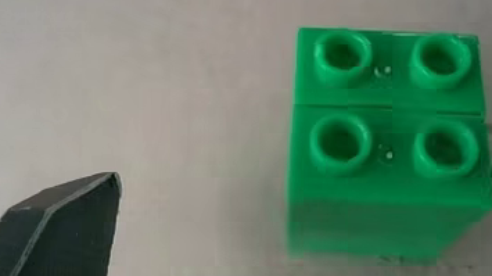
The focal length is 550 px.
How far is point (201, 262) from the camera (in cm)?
10.8
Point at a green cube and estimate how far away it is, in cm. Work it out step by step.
Position in the image: (385, 140)
Edge pixels: (290, 141), (489, 151)
Apparent size = √((489 − 290)² + (151 − 141)²) = 199 px
Actual size ≈ 3.1 cm
Depth = focal length × actual size ÷ apparent size = 550 × 3.1 ÷ 199 = 8.6 cm
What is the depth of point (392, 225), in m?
0.093
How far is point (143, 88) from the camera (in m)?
0.126
